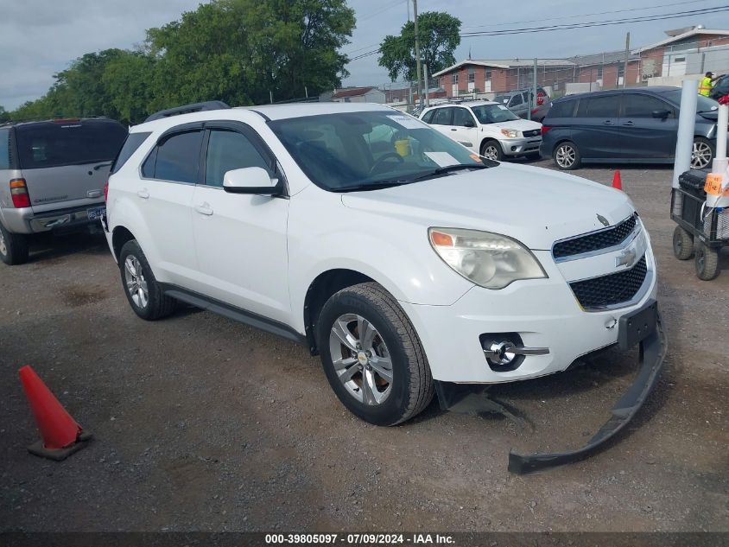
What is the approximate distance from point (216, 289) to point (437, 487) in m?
2.37

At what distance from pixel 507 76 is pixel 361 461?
172 feet

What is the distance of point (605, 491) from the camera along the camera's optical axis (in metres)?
3.07

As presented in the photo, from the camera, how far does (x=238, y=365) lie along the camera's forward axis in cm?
497

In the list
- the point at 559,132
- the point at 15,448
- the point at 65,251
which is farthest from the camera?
the point at 559,132

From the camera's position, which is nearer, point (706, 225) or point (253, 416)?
point (253, 416)

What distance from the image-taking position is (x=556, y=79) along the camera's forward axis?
38.4 meters

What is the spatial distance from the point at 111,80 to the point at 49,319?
6918cm

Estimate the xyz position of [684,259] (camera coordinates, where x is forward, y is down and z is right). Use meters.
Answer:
(6.76, -0.14, 3.31)

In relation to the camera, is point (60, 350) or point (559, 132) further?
point (559, 132)

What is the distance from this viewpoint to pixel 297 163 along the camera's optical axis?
13.6ft

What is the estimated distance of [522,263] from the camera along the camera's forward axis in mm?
3251

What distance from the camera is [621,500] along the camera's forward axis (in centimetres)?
299

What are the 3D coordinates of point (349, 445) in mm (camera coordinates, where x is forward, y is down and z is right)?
(3674, 966, -85)

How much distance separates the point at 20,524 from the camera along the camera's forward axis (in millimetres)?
3237

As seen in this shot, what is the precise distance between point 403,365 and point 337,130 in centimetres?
193

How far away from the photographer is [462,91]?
62382 millimetres

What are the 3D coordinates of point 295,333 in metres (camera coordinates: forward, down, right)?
(4.23, 0.39, -0.44)

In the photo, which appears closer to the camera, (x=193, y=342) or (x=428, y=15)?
(x=193, y=342)

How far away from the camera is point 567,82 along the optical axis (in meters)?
37.1

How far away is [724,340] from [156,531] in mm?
3970

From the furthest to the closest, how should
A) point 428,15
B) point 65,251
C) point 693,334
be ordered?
point 428,15, point 65,251, point 693,334

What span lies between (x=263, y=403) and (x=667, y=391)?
2531mm
